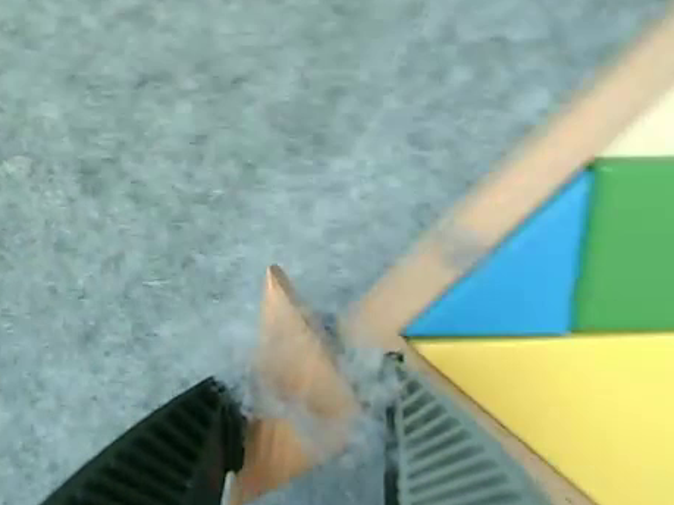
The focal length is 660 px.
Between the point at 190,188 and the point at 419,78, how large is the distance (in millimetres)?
51

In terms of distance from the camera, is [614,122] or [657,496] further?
[657,496]

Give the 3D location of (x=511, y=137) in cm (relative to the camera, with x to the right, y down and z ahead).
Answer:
(3.4, -2.3, 13.5)

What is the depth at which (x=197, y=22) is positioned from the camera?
0.419ft

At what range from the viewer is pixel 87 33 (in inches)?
5.04

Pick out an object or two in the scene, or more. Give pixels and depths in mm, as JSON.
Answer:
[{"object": "small tan-orange triangle", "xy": [287, 388], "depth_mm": 122}]

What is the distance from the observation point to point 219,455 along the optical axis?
0.114 meters

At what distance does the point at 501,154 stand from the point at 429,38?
0.027 metres

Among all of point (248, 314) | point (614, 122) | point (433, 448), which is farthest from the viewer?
point (248, 314)

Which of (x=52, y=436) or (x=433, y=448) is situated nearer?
(x=433, y=448)

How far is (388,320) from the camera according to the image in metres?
0.138

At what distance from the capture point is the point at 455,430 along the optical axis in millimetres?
104

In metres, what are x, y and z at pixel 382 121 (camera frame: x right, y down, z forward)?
(0.009, -0.026, 0.134)

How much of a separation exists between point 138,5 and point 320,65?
0.037m

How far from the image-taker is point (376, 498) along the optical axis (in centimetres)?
16.4

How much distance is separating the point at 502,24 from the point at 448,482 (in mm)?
84

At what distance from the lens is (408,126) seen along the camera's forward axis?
0.441ft

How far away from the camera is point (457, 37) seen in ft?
0.424
